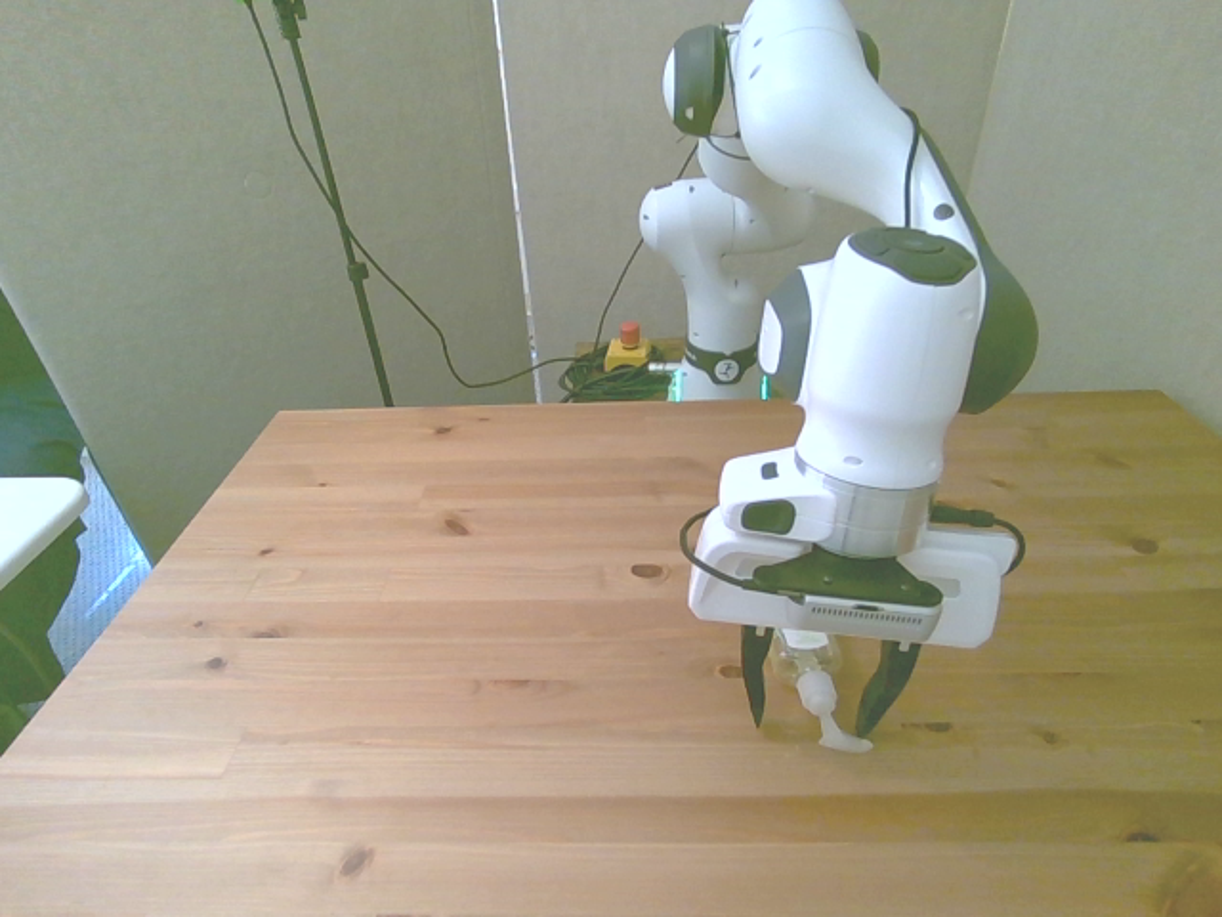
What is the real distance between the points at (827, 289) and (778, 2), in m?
0.34
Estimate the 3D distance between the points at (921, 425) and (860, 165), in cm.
27.4
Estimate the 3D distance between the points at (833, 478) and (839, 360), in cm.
6.9
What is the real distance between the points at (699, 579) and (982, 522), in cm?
17.8
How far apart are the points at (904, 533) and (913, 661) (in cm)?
12.1
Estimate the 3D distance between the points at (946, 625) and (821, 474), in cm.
14.3
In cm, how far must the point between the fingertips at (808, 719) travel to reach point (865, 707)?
4.2
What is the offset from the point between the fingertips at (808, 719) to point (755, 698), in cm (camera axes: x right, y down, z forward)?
-4.2, -2.0, -1.5
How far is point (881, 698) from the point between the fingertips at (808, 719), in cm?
5.8
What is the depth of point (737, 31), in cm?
64.7
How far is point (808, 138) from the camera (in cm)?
58.1
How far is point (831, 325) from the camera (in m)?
0.41
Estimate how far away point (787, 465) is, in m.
0.47
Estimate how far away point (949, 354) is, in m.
0.39
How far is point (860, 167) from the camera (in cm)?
58.3
